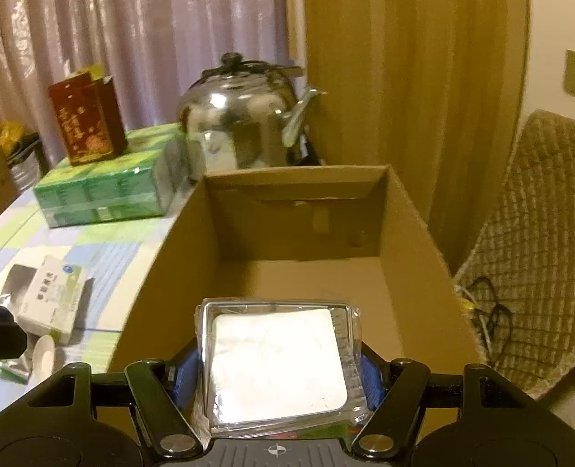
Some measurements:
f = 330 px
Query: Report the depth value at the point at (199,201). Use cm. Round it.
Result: 35
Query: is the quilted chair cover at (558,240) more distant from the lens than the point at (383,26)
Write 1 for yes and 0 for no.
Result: 0
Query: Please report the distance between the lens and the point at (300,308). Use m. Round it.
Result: 0.13
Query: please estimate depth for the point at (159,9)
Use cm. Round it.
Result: 116
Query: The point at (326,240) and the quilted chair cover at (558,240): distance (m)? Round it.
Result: 0.43
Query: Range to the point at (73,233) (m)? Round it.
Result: 0.53
